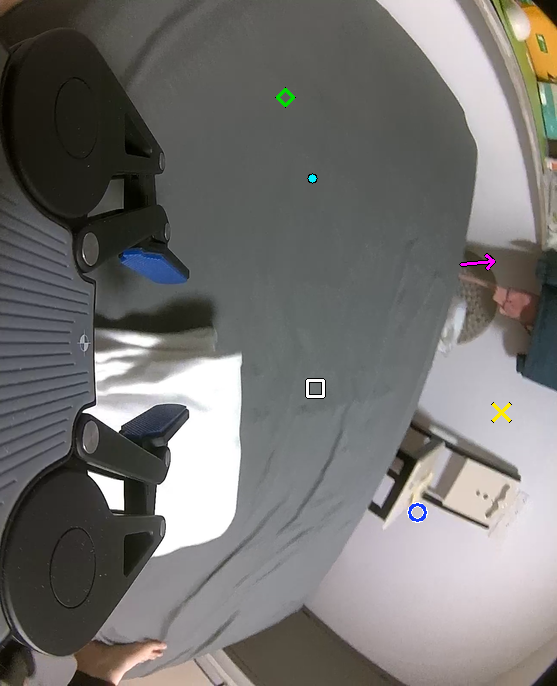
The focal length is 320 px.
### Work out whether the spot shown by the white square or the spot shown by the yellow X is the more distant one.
The spot shown by the yellow X.

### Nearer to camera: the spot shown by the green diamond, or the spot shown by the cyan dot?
The spot shown by the green diamond.

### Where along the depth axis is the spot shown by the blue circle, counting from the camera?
Approx. 159.3 cm.

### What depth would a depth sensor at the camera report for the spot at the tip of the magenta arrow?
Approx. 118.0 cm.

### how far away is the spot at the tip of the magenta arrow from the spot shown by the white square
Approx. 139.3 cm.

